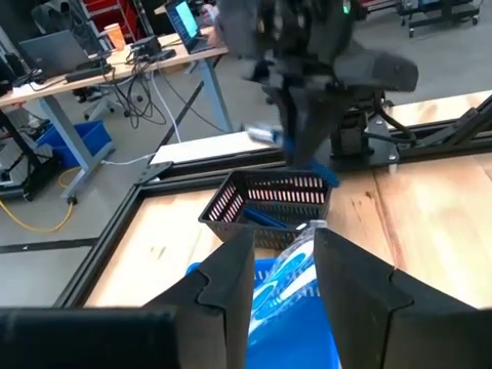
- Along the hand's up/down axis, how far is the blue basket at (301, 349) from the gripper's pointing line?
1. 7.6 inches down 2. 7.6 inches up
- 1
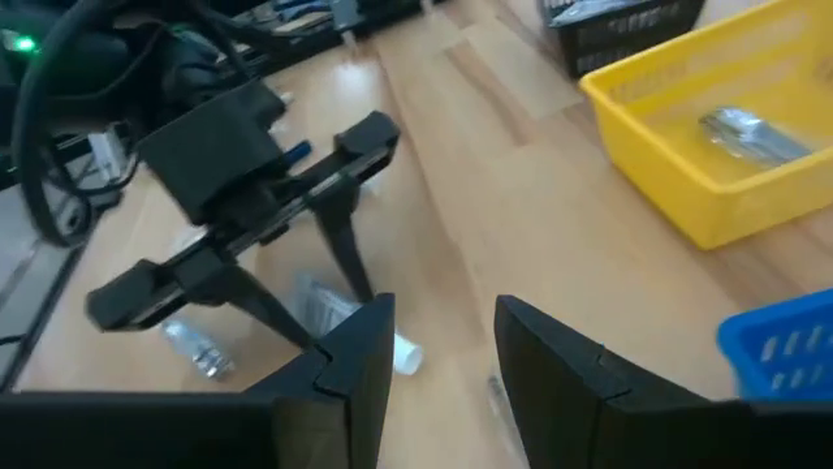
- Along the hand's up/down axis, how far is the black basket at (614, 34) from the gripper's pointing line?
1. 3.4 inches up 2. 3.4 inches down
- 1
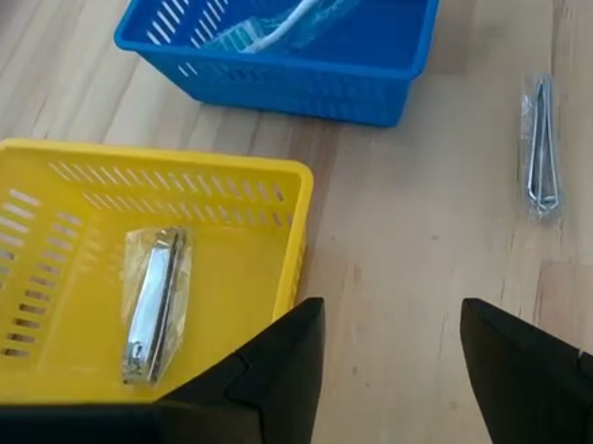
- Along the hand's up/down axis, how far is the yellow tray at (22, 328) from the gripper's pointing line?
1. 2.2 inches up 2. 2.2 inches down
- 2
